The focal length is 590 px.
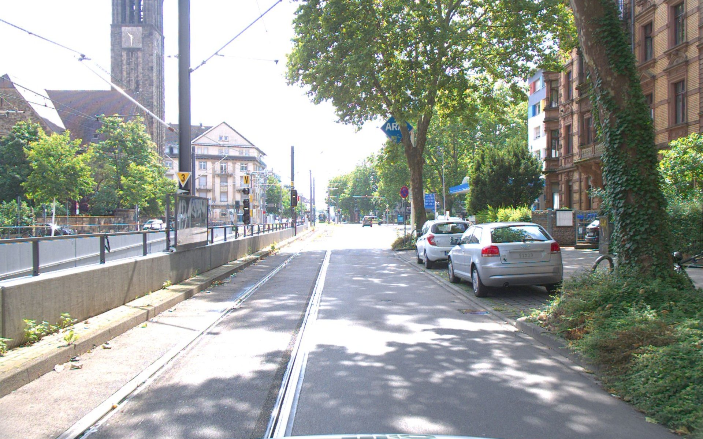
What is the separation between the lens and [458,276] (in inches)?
559

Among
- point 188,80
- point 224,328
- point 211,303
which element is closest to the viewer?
point 224,328

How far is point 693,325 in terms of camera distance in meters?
5.23

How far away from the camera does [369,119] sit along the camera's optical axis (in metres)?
38.8

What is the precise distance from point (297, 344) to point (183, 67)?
9017 millimetres

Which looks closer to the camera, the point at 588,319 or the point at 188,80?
the point at 588,319

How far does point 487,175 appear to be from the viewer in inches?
1584

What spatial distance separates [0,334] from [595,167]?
109 ft

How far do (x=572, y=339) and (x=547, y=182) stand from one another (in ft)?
127

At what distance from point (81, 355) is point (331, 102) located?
26.1 m

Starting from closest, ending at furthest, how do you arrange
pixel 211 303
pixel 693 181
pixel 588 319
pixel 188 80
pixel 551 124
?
pixel 588 319 < pixel 211 303 < pixel 188 80 < pixel 693 181 < pixel 551 124

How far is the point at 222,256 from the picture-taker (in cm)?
1754

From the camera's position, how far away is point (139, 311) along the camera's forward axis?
353 inches

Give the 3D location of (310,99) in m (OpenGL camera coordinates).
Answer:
(-2.67, 6.33, -33.61)

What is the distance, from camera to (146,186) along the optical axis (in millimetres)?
65058

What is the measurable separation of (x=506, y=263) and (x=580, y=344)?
477 cm

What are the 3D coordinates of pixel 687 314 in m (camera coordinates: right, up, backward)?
(3.66, -1.04, -6.56)

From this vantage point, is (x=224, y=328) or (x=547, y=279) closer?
(x=224, y=328)

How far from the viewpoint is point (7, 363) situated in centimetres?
579

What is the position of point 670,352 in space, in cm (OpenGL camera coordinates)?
(263, -109, -496)

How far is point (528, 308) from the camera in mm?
9990

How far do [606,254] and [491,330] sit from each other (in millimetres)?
2249
